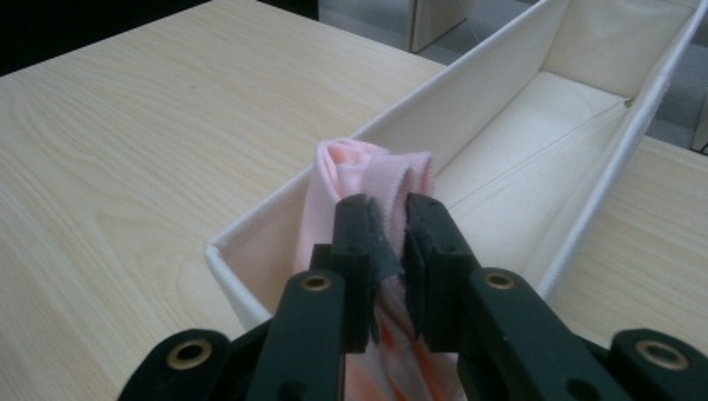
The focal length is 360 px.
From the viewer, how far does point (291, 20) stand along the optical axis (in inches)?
19.41

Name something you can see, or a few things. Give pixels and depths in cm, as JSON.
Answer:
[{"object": "long white bin", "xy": [585, 167], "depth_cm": 28.2}]

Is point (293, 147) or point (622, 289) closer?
point (622, 289)

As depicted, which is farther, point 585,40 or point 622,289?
point 585,40

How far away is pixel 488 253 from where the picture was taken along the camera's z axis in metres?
0.23

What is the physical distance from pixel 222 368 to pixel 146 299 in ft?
0.68

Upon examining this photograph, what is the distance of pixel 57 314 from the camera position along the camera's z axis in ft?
0.72

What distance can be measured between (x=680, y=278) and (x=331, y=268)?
0.27 metres

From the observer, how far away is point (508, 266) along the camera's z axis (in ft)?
0.74

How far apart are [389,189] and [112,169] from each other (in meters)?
0.29

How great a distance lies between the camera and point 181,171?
301 millimetres

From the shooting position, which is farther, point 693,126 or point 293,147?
point 693,126

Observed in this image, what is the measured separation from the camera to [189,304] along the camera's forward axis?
223 mm

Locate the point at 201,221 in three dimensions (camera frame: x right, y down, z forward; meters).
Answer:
(-0.112, 0.016, 0.267)

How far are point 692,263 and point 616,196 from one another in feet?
0.21

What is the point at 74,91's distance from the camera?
38.2cm

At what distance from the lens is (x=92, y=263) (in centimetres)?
24.3

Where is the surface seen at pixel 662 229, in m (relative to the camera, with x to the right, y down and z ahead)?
(0.220, 0.021, 0.257)
